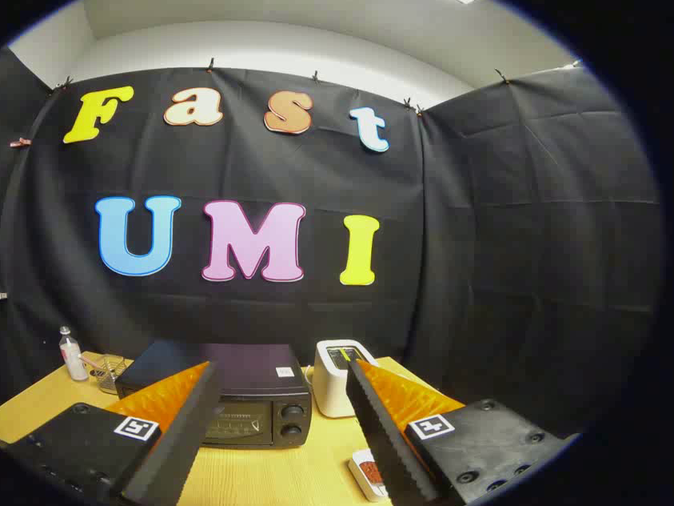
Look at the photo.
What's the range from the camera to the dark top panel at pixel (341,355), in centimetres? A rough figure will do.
59 cm
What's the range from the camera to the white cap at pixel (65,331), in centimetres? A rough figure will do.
36 cm
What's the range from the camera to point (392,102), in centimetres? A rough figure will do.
119 cm
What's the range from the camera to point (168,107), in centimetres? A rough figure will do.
73 cm
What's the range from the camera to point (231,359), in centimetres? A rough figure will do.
43 cm
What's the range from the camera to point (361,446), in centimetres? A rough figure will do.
38 cm
